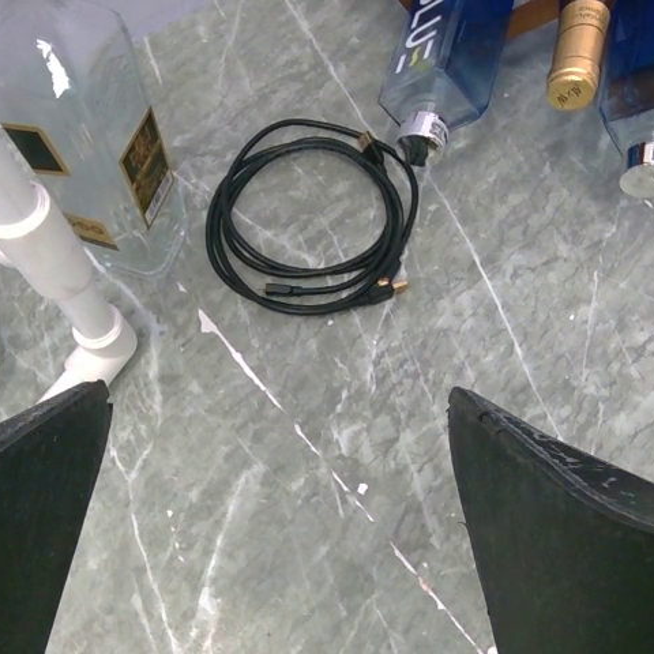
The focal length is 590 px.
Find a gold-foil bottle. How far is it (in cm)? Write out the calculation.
Location: (589, 40)
Edge pixels: (555, 51), (601, 58)
Size in pixels = sqrt((601 - 555)^2 + (58 - 51)^2) = 47 px
Actual size ≈ 2.6 cm
Distance from the camera = focal length * actual size / size in pixels = 590 * 2.6 / 47 = 32.6 cm
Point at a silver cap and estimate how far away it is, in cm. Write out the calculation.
Location: (653, 162)
Edge pixels: (649, 142), (649, 196)
Size in pixels = 196 - 142 = 54 px
Actual size ≈ 3.6 cm
Distance from the camera = focal length * actual size / size in pixels = 590 * 3.6 / 54 = 39.3 cm
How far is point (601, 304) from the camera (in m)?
0.44
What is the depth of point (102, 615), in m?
0.36
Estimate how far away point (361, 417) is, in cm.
41.0
